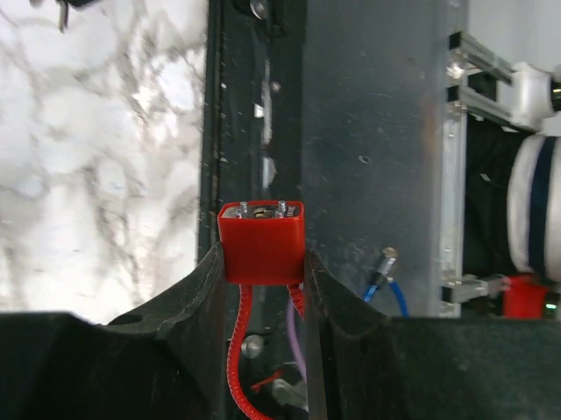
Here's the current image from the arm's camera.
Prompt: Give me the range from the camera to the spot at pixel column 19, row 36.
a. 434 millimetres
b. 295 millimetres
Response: b.

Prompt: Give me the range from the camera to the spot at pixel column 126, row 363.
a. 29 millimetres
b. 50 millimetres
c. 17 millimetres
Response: b.

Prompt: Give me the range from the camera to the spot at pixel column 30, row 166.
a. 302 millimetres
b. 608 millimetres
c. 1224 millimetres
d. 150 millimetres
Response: a.

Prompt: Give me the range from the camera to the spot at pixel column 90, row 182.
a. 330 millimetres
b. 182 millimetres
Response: a.

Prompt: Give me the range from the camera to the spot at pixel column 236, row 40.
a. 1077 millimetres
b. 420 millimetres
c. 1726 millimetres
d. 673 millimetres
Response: b.

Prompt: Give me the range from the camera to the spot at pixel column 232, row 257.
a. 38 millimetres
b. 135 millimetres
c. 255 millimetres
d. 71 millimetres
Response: b.

